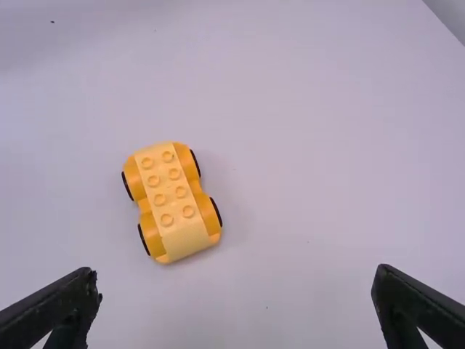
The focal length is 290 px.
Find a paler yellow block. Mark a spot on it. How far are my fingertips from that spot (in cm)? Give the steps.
Where the fingertips would meet: at (235, 282), depth ≈ 9.5 cm
Paler yellow block: at (179, 223), depth ≈ 19.9 cm
Ahead = object depth - fingertip depth = 19.9 - 9.5 = 10.4 cm
Right of the fingertips ≈ -3.8 cm
Down from the fingertips ≈ -0.3 cm
Total distance = sqrt(ahead^2 + right^2 + down^2) = sqrt(10.4^2 + (-3.8)^2 + (-0.3)^2) = 11.1 cm
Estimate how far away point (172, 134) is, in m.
0.27
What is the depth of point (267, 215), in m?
0.25
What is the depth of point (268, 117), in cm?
29.1
